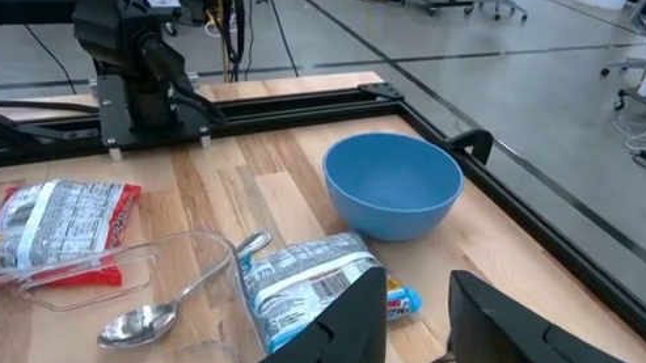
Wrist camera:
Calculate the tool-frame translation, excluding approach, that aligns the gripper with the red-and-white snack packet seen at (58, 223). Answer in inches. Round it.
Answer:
You'd move 12 inches to the left and 3 inches down.
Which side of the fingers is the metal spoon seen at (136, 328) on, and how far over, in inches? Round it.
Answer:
Just about 8 inches to the left.
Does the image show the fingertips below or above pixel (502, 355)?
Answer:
In the image, the fingertips are above pixel (502, 355).
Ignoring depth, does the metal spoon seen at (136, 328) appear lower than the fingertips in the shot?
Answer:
Yes.
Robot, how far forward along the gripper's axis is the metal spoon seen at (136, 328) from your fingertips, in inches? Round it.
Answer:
I'd say 7 inches.
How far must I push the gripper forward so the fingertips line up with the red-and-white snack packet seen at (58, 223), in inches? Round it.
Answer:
Roughly 10 inches.
